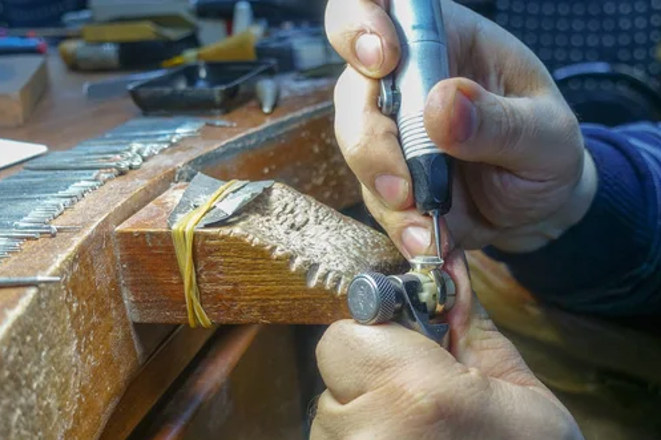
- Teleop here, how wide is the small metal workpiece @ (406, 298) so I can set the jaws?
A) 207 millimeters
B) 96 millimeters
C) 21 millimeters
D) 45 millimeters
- C
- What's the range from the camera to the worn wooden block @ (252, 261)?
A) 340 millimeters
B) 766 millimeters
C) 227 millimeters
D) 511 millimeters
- A
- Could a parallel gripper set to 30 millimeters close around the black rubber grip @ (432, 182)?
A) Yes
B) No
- A
